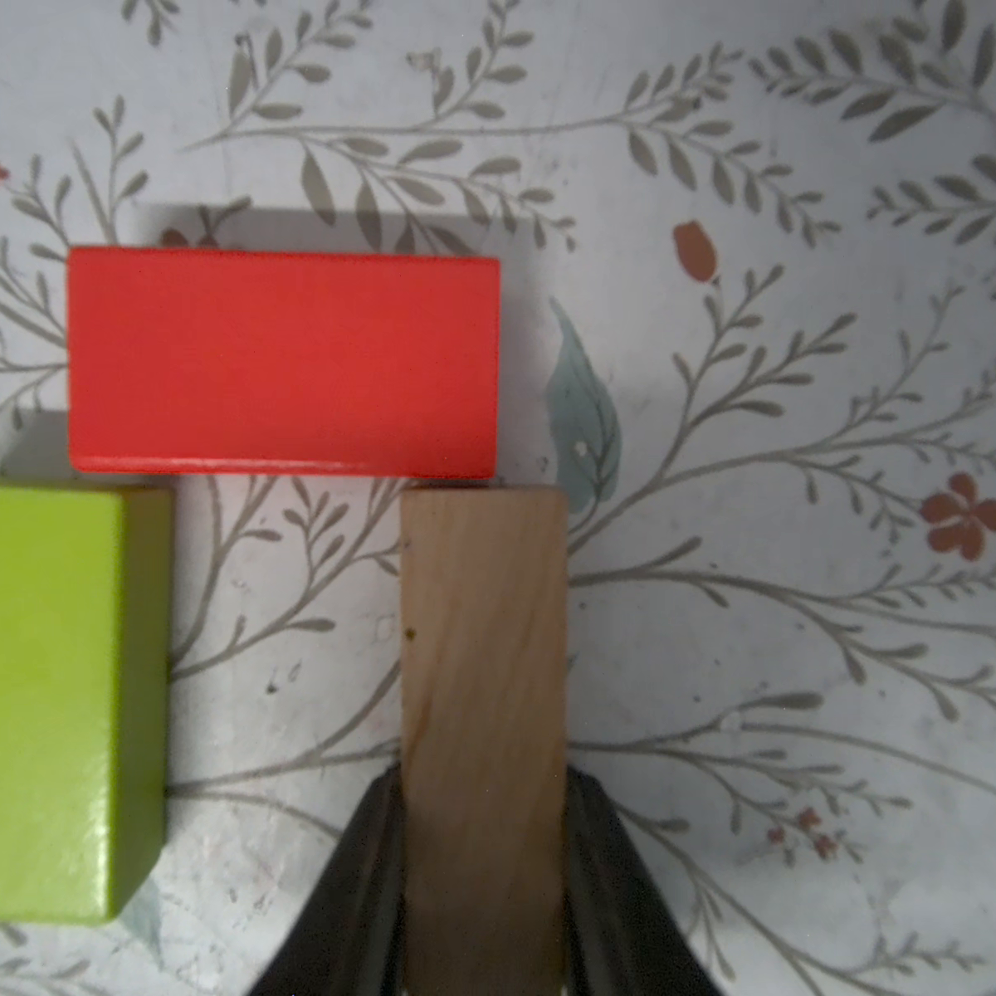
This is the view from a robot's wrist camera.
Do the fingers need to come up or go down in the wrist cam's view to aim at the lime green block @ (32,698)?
up
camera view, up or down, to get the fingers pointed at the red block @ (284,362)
up
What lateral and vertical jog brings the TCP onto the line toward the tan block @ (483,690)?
left by 0.2cm, then up by 2.7cm
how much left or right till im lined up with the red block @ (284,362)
left by 3.0cm
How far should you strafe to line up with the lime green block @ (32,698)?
left by 6.6cm
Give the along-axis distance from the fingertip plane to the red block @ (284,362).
1.4cm
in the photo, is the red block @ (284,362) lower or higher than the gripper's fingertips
higher
